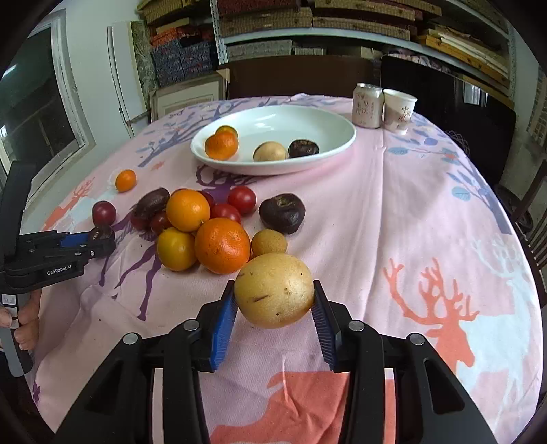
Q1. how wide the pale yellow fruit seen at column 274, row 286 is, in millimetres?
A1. approximately 41 millimetres

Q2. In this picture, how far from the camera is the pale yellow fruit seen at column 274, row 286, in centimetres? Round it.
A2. approximately 10 centimetres

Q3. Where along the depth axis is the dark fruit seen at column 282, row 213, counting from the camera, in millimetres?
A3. approximately 188 millimetres

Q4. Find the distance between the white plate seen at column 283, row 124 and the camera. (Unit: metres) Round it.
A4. approximately 0.37 metres

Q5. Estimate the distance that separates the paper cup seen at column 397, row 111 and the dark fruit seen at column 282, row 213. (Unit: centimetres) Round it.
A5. approximately 34 centimetres

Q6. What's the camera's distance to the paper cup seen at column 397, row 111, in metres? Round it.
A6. approximately 0.31 metres

